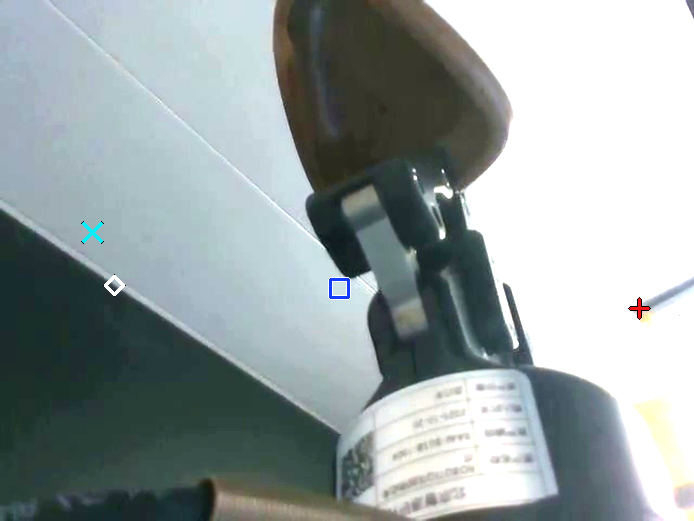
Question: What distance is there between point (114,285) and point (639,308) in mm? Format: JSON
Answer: {"value_mm": 683}

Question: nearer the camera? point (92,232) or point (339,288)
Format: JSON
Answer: {"value": "point (92,232)"}

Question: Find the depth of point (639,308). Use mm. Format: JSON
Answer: {"value_mm": 885}

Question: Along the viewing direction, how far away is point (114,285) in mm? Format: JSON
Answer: {"value_mm": 830}

